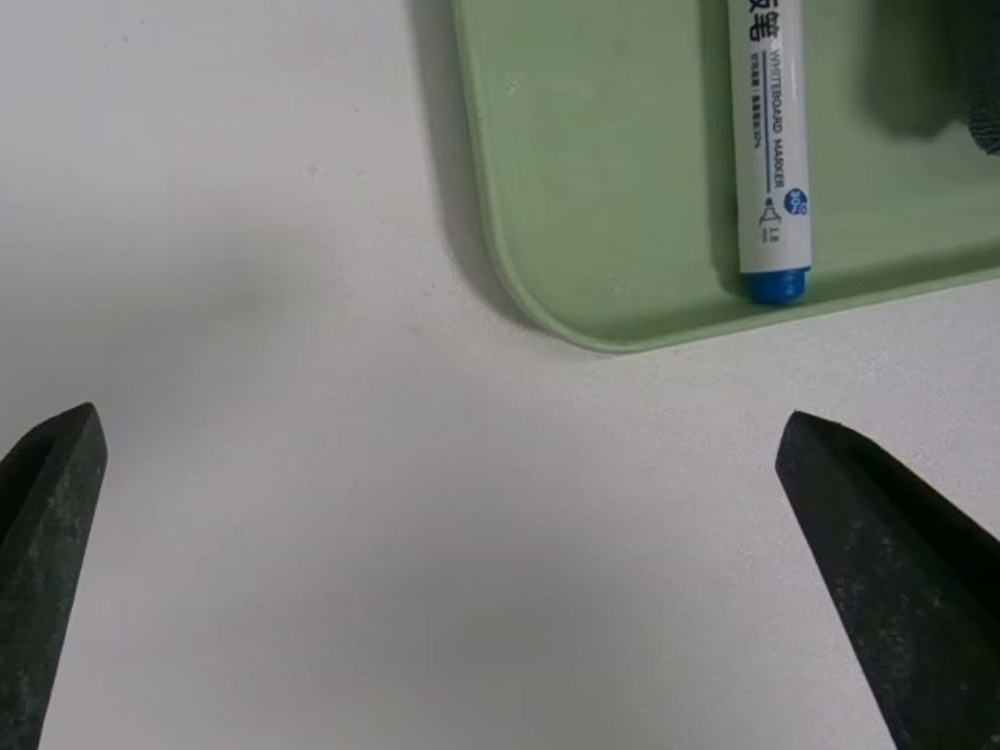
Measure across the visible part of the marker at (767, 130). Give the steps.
True span ≈ 1.6 cm
Edges: (735, 132), (805, 129)
Span in pixels = √((805 − 735)² + (132 − 129)²) = 70 px
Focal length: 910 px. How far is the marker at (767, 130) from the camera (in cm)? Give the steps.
Depth = focal length × true span / span in pixels = 910 × 1.6 / 70 = 20.8 cm
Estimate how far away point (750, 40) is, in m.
0.208
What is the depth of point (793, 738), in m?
0.267
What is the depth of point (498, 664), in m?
0.243
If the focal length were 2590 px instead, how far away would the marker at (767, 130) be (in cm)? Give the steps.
Depth = focal length × true span / span in pixels = 2590 × 1.6 / 70 = 59.2 cm
